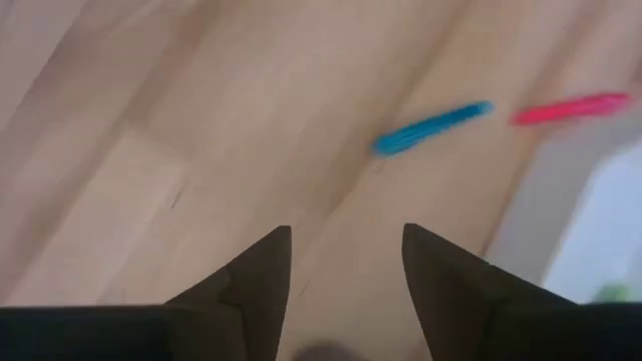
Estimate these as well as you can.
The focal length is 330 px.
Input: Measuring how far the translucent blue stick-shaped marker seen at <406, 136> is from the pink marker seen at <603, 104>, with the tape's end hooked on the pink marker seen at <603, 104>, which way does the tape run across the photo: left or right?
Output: left
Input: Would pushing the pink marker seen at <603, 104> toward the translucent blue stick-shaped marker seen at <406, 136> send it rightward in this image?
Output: no
